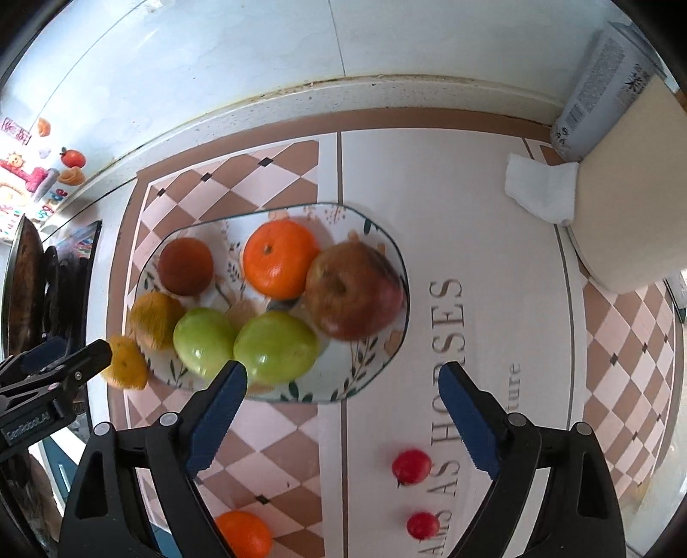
**In the image, should the yellow lemon move up or down to reach the white tissue?**
up

**If you use the yellow lemon as a reference, is the brownish-red apple on the left or the right in the photo?**
right

**in the image, relative to the yellow lemon, is the white tissue left or right?**
right

**If the gripper fingers can only open to 3.8 centimeters, is the brownish-red apple too wide to fit between them? Answer yes or no.**
yes

